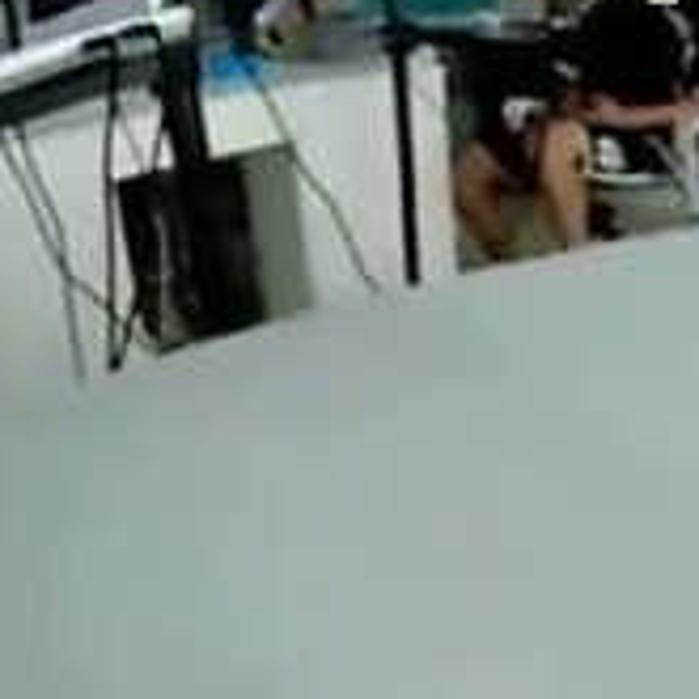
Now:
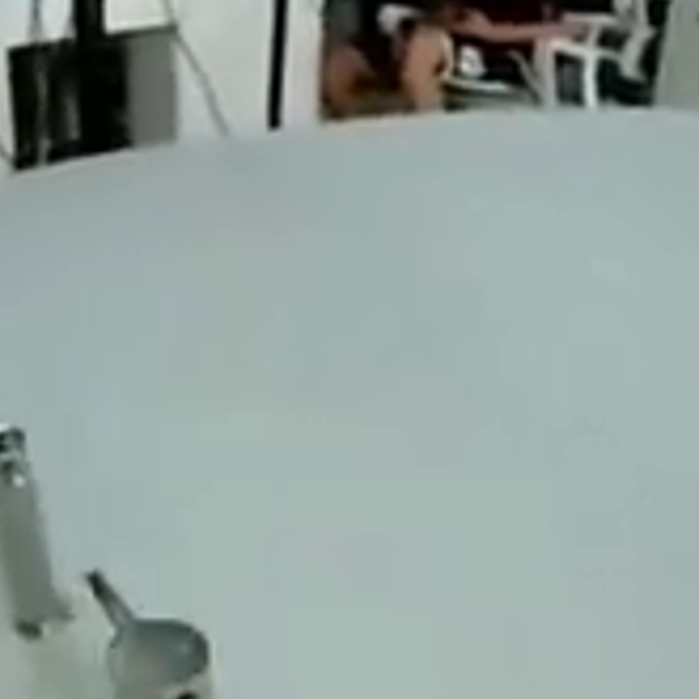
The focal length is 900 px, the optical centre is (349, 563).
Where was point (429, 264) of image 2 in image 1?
out of view
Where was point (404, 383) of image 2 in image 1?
out of view
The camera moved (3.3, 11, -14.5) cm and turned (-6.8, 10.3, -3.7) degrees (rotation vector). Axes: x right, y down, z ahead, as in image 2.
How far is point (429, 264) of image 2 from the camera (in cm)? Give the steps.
In image 1: out of view, so can't triangulate
Depth ≈ 45.2 cm
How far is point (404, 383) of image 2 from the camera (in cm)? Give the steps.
In image 1: out of view, so can't triangulate
Depth ≈ 35.9 cm
